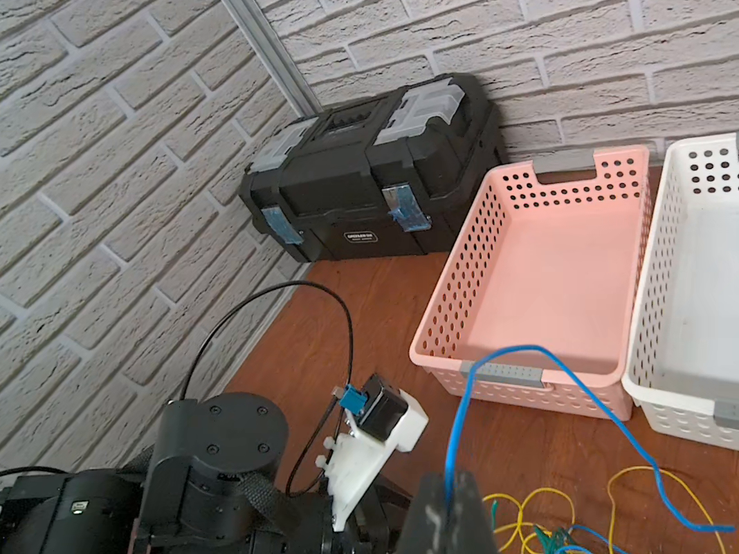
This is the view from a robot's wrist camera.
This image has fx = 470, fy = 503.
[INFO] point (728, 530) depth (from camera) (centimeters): 30.9
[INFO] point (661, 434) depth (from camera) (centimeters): 36.9
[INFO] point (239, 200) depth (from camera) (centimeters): 84.8
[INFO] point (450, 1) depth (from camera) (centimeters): 60.6
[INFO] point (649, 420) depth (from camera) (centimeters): 36.0
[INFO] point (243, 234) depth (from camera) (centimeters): 85.6
